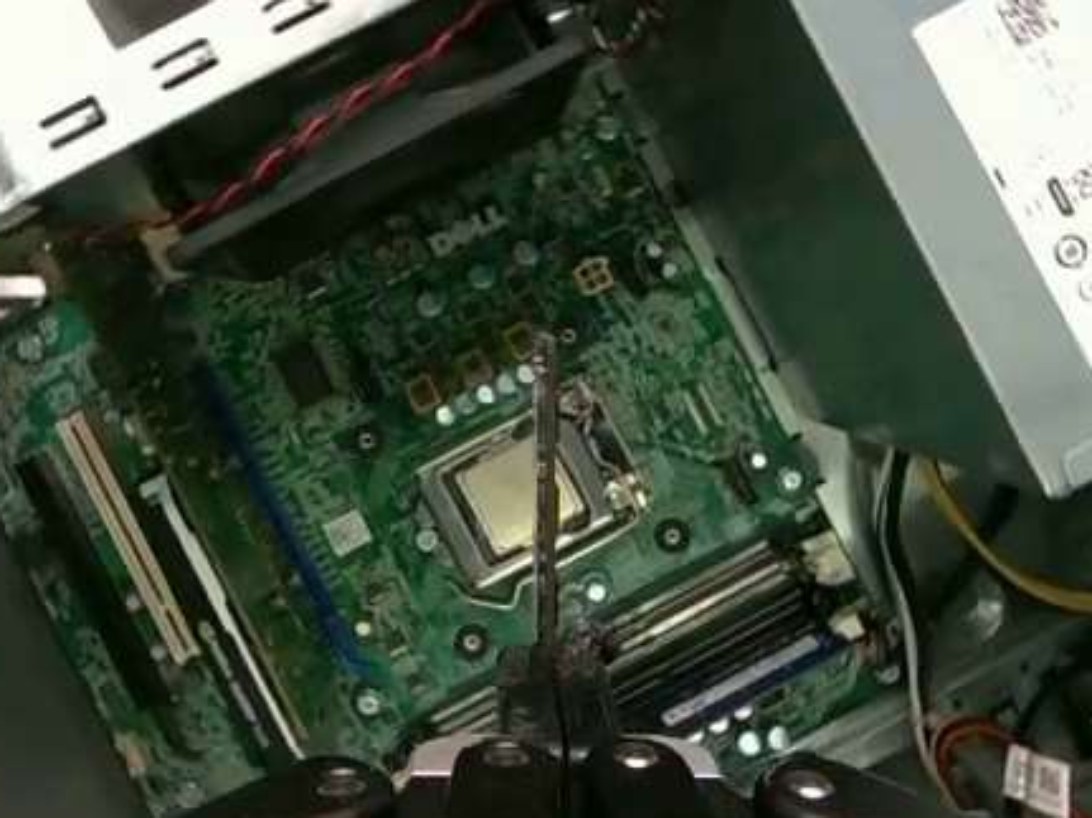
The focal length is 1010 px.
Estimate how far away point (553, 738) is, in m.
0.122
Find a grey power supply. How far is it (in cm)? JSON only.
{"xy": [979, 143], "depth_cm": 19.4}
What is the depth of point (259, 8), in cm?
17.6
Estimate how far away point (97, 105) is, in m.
0.176
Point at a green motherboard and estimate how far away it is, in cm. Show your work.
Location: (257, 477)
Endpoints: (86, 680), (739, 339)
Size in the image = √((739 - 86)² + (680 - 339)²) = 737 px
Actual size ≈ 24.3 cm
Distance from the camera = focal length × actual size / size in the image = 1010 × 24.3 / 737 = 33.3 cm
